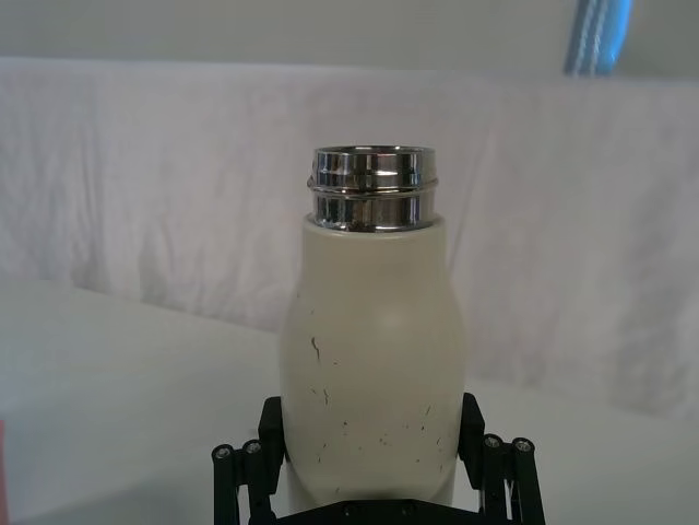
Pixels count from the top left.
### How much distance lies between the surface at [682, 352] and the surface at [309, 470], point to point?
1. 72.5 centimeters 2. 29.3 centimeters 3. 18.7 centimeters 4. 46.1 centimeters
4

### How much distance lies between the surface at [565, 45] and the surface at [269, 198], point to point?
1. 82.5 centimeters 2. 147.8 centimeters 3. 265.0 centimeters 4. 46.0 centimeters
4

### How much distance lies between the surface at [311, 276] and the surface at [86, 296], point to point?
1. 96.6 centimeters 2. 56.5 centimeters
2

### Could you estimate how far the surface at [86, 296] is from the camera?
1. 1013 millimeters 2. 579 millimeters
2

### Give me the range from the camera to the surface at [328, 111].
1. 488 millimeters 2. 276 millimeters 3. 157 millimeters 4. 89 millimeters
1

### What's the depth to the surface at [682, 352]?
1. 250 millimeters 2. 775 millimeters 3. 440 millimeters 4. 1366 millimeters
3

